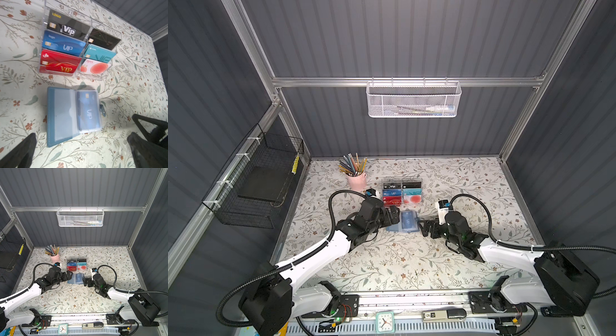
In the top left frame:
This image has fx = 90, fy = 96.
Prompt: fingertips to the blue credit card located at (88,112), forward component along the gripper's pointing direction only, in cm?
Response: approx. 11.9 cm

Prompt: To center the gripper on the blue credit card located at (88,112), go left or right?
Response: right

